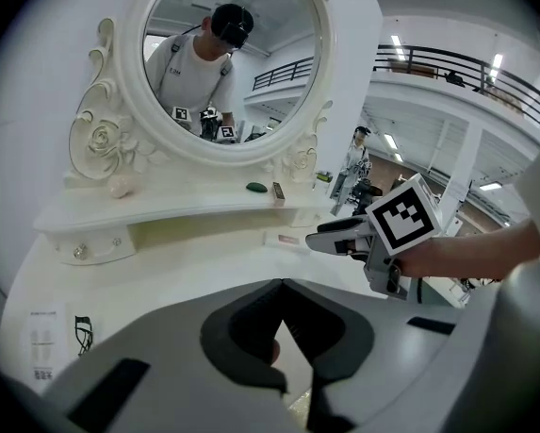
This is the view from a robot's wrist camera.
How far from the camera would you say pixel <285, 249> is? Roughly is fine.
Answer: Looks like 34 cm.
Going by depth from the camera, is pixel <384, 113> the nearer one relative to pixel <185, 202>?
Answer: no
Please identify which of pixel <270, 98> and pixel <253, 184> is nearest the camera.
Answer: The closer one is pixel <253, 184>.
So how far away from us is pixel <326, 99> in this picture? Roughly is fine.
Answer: Maybe 34 cm.
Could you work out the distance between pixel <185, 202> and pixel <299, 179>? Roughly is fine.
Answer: Around 37 cm, point to point.
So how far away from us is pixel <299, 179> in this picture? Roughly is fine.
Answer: It's about 48 cm away.
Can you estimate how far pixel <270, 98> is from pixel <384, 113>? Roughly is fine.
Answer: About 364 cm, straight-line.
